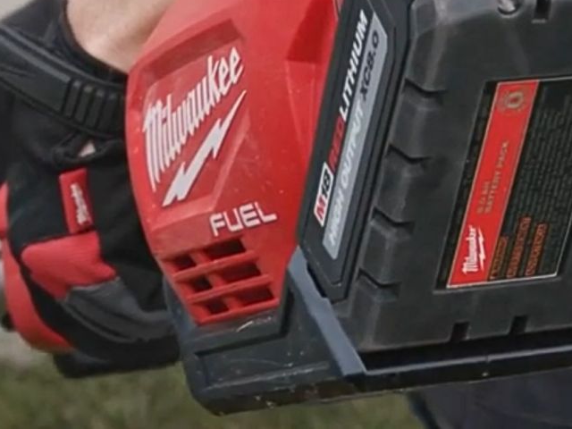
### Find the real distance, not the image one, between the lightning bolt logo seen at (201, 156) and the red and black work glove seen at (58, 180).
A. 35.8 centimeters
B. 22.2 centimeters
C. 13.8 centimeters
C.

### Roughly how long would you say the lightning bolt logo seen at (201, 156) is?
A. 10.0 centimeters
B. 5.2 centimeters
B.

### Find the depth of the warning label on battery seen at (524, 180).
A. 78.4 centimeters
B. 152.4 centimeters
A.

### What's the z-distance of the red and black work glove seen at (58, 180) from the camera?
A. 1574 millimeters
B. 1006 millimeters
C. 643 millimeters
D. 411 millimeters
B.

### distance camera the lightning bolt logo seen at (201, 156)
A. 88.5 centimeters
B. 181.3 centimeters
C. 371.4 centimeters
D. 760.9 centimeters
A.

